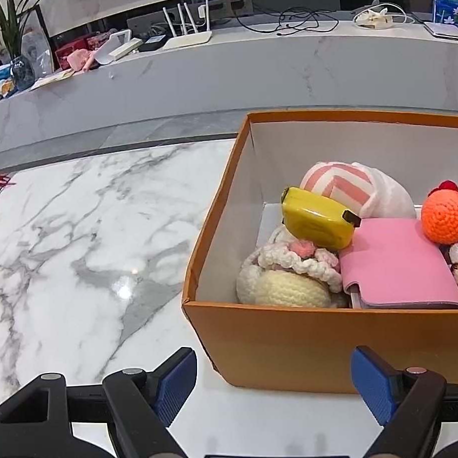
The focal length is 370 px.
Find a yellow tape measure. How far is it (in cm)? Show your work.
Position in the image: (317, 224)
Edge pixels: (281, 205), (353, 234)
Size in pixels = √((353 − 281)² + (234 − 205)²) = 78 px
Real size ≈ 5.4 cm
Distance from the camera = focal length × real size / size in pixels = 370 × 5.4 / 78 = 25.6 cm
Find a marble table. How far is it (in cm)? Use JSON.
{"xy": [74, 242], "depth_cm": 41.8}
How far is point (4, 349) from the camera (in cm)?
32.2
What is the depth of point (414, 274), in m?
0.241
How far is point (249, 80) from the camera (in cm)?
134.4
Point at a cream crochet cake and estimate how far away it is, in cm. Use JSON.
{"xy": [285, 276], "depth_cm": 25.4}
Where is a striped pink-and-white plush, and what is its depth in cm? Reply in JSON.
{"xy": [350, 184], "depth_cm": 28.7}
